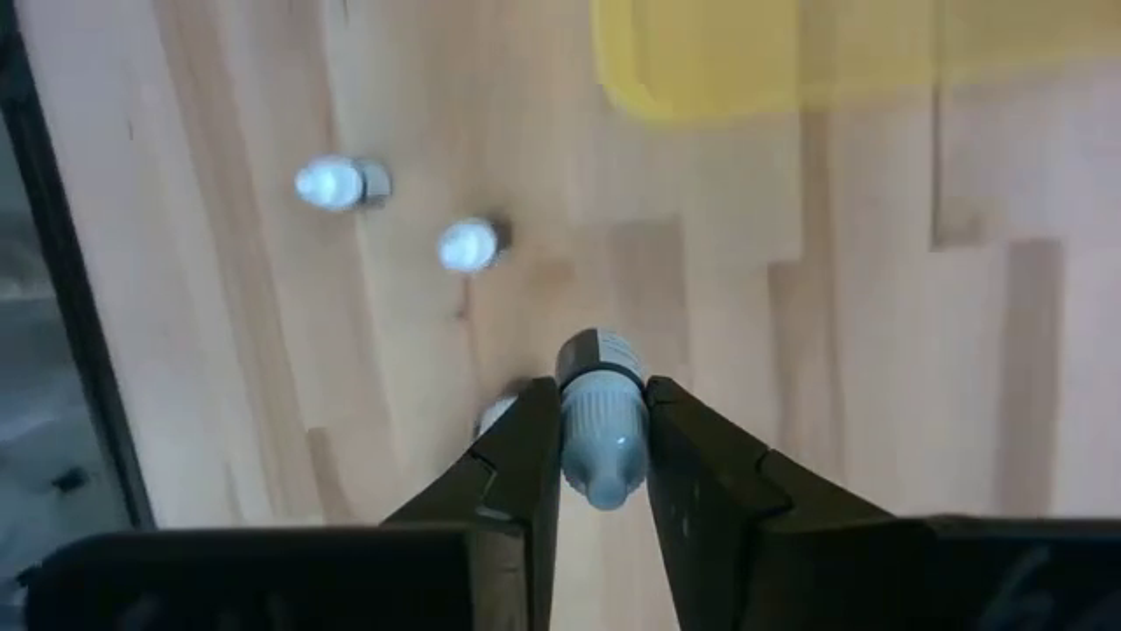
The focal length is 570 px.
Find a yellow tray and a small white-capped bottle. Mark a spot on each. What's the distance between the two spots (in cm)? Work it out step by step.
Yellow tray: pixel (703, 62), depth ≈ 20.5 cm
Small white-capped bottle: pixel (344, 183), depth ≈ 20.0 cm
Difference in the image plane ≈ 13.5 cm
Depth difference = 20.5 − 20.0 = 0.5 cm
Straight-line distance = √(difference in the image plane² + depth difference²) = √(13.5² + 0.5²) = 13.5 cm
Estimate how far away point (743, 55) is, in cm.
20.2
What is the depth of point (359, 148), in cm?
23.3
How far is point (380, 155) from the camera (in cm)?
23.2
